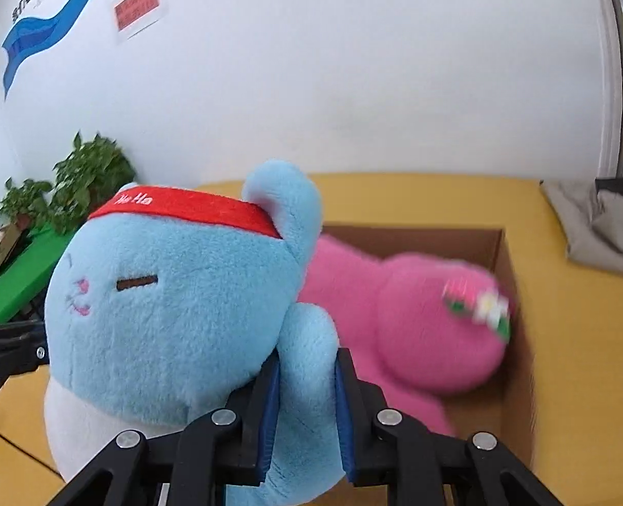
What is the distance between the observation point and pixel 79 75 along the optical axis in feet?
3.08

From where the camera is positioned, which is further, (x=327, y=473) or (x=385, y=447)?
(x=327, y=473)

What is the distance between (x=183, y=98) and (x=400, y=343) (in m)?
1.01

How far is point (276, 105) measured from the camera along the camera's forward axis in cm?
83.4

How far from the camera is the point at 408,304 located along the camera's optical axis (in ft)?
0.86

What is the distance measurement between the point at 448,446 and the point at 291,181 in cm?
10.4

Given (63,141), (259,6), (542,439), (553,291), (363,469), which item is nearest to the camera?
(363,469)

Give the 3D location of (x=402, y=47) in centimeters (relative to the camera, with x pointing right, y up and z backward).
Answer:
(22.5, 51.0, -64.0)

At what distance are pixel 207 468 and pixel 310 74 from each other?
2.875ft

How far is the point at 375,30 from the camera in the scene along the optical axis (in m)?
0.64

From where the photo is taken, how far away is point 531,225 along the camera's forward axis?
51.6 cm

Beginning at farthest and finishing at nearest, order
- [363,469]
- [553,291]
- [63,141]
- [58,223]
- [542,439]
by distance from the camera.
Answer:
[63,141] → [58,223] → [553,291] → [542,439] → [363,469]

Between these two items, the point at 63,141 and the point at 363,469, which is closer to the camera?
the point at 363,469

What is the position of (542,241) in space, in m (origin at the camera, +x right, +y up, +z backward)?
(0.424, 0.028, -0.468)

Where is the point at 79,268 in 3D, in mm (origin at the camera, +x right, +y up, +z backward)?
(-85, -4, -94)

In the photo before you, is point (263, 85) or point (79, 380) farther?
point (263, 85)

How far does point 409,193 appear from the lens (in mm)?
708

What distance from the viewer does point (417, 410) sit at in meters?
0.23

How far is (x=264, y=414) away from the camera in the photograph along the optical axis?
0.265ft

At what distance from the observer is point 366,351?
27.7cm

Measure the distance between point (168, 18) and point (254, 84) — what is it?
41.1 cm

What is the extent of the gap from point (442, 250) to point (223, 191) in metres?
0.73

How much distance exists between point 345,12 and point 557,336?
0.81 m
